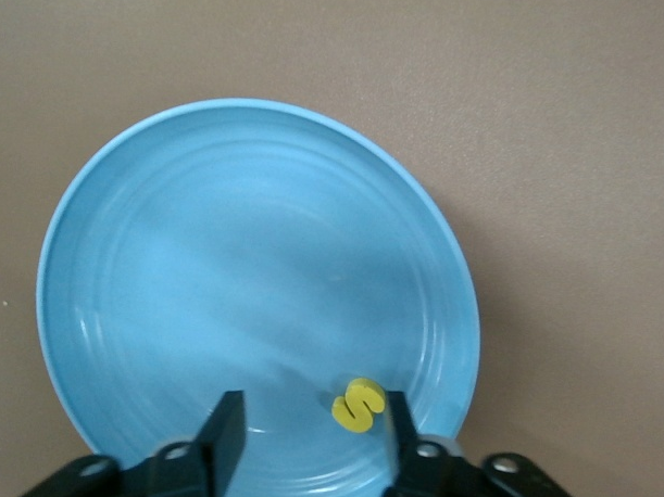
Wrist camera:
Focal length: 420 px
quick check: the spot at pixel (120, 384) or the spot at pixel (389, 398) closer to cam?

The spot at pixel (389, 398)

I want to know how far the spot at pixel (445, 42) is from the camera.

17.2 centimetres

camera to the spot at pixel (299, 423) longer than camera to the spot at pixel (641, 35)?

Yes

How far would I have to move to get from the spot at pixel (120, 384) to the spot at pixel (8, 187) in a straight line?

11.7 centimetres

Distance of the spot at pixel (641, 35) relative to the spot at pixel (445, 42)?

7.4 centimetres

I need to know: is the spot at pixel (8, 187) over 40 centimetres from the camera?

No

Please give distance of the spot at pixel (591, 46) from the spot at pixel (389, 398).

15.8 centimetres

